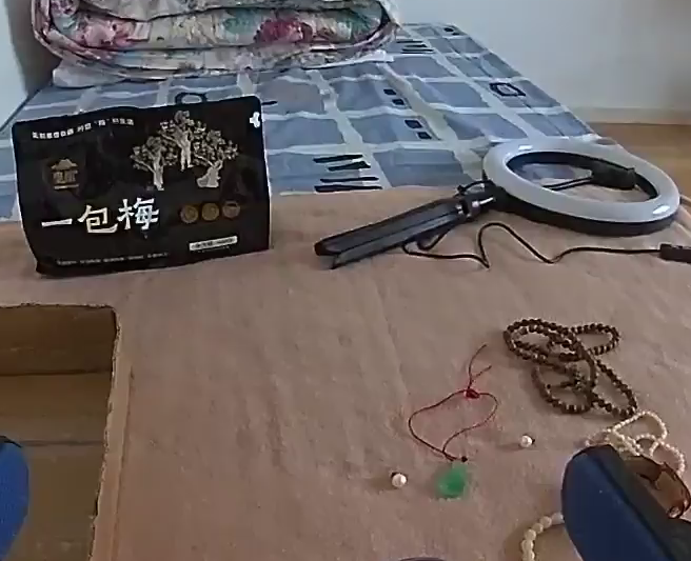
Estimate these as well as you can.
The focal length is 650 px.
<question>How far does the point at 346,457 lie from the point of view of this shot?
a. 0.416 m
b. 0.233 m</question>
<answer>a.</answer>
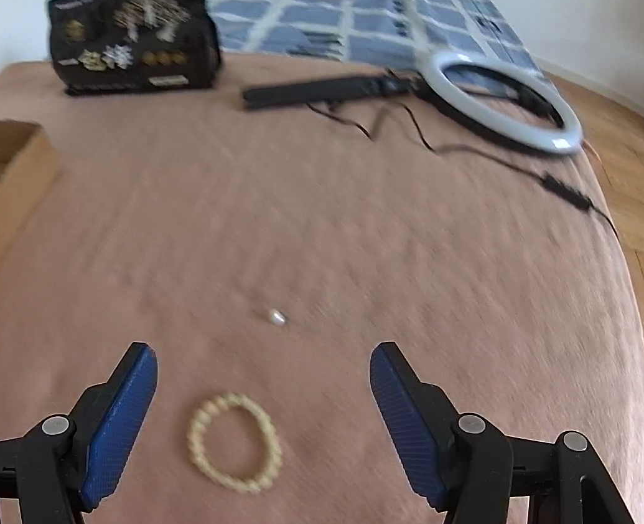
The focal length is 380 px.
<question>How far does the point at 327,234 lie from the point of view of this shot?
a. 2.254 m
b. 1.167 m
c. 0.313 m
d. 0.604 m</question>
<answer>c.</answer>
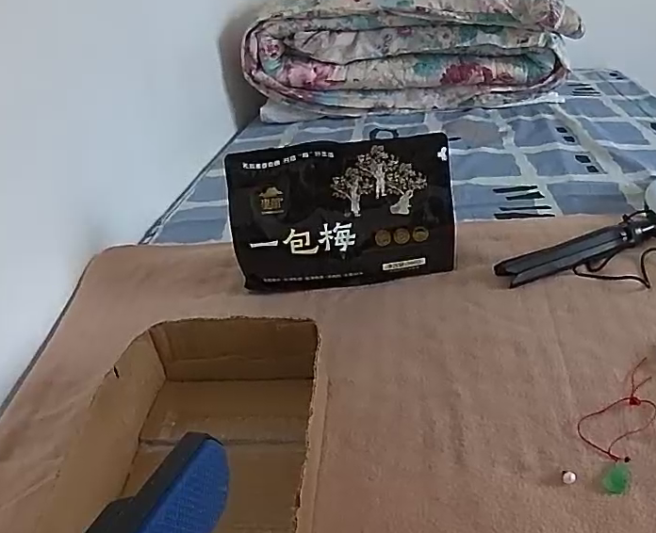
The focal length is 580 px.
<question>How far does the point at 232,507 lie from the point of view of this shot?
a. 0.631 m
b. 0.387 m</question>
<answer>b.</answer>
